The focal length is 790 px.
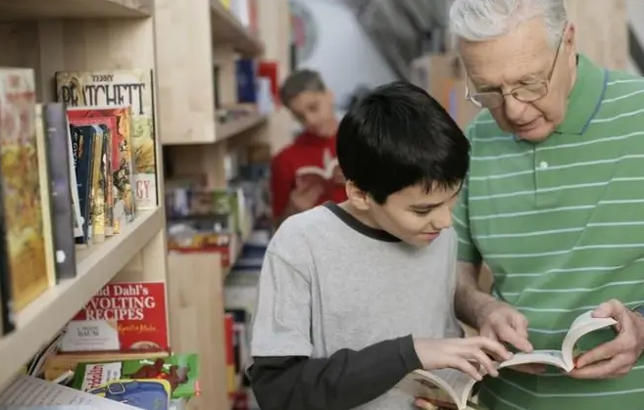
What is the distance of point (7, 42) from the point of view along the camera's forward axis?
1330 millimetres

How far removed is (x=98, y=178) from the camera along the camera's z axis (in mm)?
1085

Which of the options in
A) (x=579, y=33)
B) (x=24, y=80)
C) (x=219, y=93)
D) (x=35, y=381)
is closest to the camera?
(x=24, y=80)

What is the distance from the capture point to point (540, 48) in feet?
4.31

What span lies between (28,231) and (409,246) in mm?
687

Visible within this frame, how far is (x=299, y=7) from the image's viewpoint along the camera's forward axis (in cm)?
766

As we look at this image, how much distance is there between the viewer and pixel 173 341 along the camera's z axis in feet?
6.79

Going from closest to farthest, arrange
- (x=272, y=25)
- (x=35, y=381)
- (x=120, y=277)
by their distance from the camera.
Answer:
(x=35, y=381) < (x=120, y=277) < (x=272, y=25)

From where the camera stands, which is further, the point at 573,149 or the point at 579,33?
the point at 579,33

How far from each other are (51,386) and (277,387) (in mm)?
316

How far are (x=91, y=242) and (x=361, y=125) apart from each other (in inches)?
16.9

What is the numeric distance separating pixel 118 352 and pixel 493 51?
0.80 m

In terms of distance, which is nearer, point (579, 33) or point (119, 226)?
point (119, 226)

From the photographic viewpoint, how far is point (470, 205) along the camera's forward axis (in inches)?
58.2

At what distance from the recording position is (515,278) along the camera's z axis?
4.70 feet

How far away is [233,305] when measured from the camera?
2865 millimetres

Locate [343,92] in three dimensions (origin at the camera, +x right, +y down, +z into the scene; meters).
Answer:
(0.21, -1.11, 7.78)

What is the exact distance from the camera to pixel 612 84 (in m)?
1.41

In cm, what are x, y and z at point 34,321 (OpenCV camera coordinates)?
(-25, 10, 69)

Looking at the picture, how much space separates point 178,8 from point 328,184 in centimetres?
109

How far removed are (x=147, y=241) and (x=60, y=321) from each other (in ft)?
1.67

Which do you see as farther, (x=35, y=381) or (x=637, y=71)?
(x=637, y=71)

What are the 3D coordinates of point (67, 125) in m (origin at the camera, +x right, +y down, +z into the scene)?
(-0.28, -0.09, 0.86)
